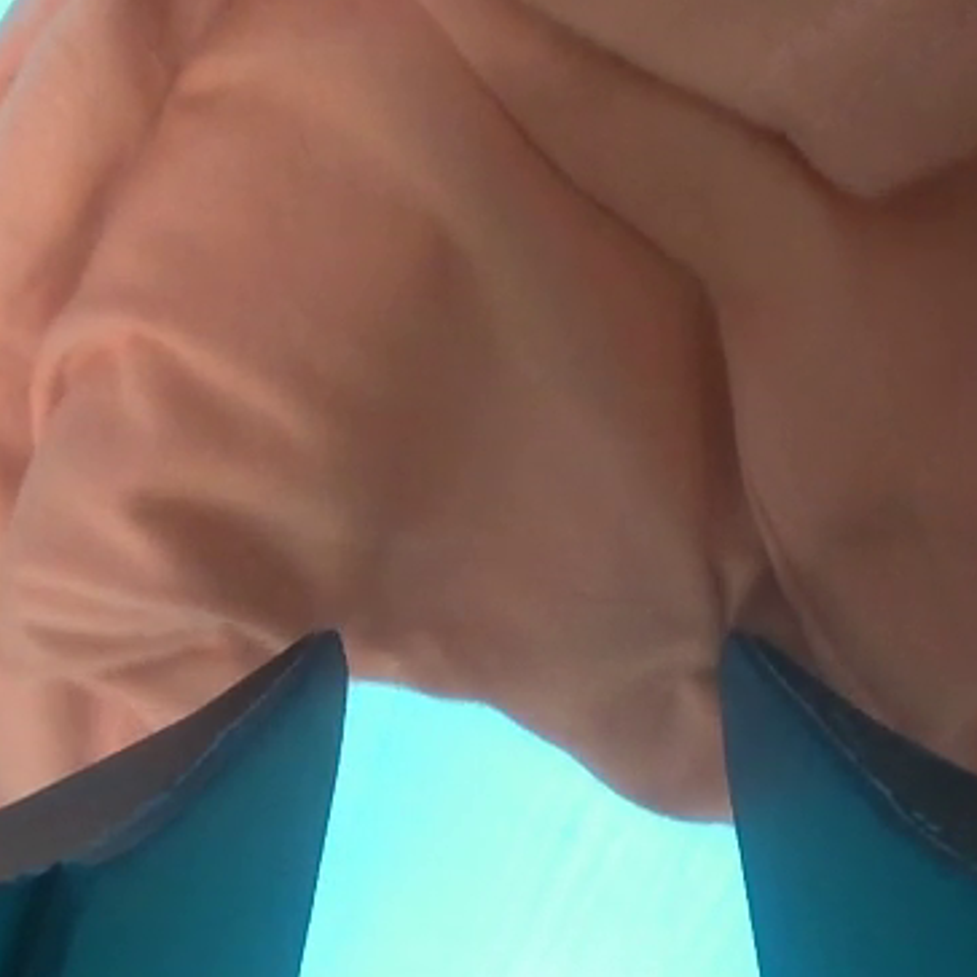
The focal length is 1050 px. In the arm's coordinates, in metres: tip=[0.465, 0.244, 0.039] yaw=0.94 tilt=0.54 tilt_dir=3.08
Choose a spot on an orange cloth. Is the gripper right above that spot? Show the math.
Orange cloth: pixel (532, 293)
Going straight down, the gripper lands at: (522, 674)
Offset right in the image: about 0.001 m
Offset up in the image: about 0.054 m
Image right, in the arm's axes = (cos(yaw), sin(yaw)) = (cos(0.94), sin(0.94)) = (0.590, 0.808)
Image up, in the arm's axes = (-sin(yaw), cos(yaw)) = (-0.808, 0.590)
Move = offset right * image right + offset up * image up = 0.001 * (0.590, 0.808) + 0.054 * (-0.808, 0.590) = (-0.043, 0.033) m
Target = tip + move = (0.465, 0.244) + (-0.043, 0.033) = (0.422, 0.277) m
Length of the move = sqrt((-0.043)^2 + 0.033^2) = 0.054 m
Lined up (within 0.02 m)? 0.054 >= 0.02, so no
